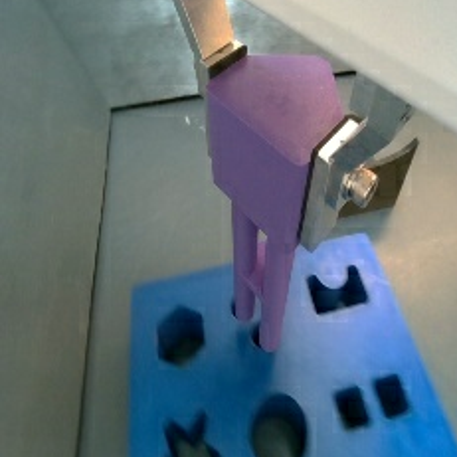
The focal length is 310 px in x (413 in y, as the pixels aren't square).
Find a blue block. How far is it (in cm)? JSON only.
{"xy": [357, 394], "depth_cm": 23.9}
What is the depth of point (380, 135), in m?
0.096
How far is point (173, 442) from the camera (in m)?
0.238
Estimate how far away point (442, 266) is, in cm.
34.5
